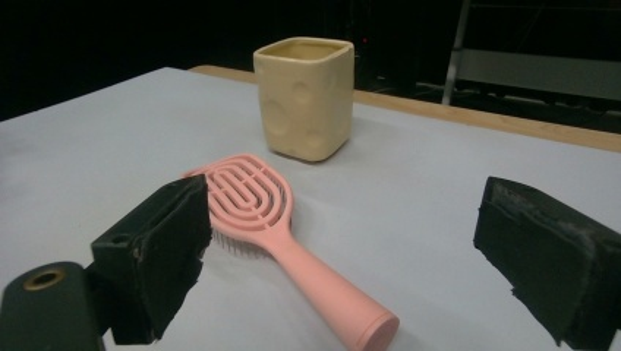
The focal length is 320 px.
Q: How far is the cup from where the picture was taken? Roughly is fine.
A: About 28 cm
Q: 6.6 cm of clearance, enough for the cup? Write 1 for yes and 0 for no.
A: 0
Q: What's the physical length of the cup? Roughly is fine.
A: About 14 cm
